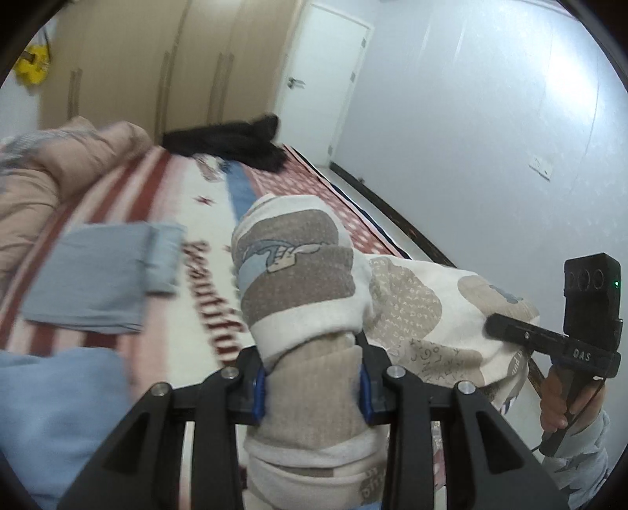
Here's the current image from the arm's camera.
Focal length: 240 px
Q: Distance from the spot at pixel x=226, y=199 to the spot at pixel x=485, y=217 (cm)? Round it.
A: 159
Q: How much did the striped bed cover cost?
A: I can't tell its price from this photo.
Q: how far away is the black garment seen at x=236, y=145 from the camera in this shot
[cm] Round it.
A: 82
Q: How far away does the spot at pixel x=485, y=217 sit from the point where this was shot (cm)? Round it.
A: 132
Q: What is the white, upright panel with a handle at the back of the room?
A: A door.
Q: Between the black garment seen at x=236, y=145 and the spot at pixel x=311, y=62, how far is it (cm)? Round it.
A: 200
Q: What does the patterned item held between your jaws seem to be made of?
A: It seems to be made of soft fabric.
